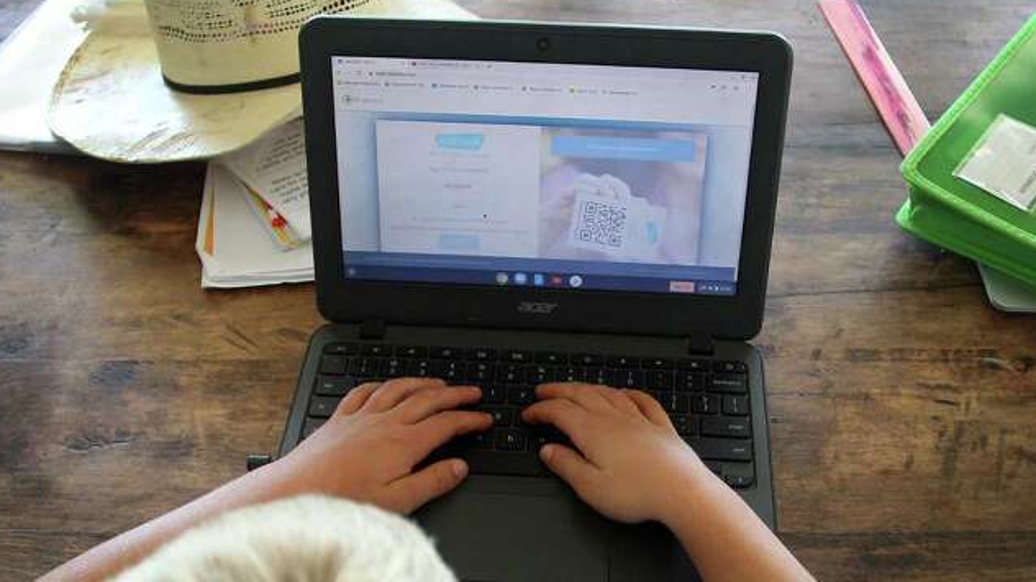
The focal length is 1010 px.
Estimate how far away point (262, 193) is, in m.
0.893
